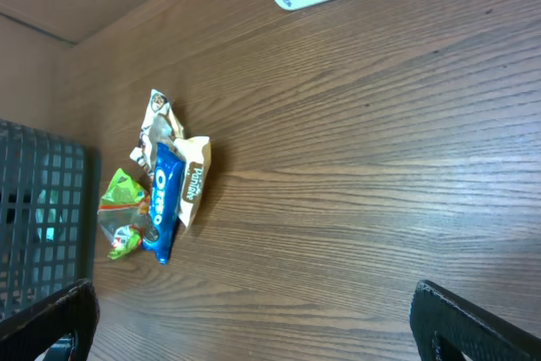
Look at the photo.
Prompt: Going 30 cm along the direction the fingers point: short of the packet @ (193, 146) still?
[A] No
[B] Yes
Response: B

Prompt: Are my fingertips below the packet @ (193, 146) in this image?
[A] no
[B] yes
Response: B

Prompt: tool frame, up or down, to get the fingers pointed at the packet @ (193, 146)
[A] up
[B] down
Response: B

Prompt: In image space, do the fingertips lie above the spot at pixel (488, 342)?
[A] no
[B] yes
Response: B

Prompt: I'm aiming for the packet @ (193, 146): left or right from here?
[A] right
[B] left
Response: B

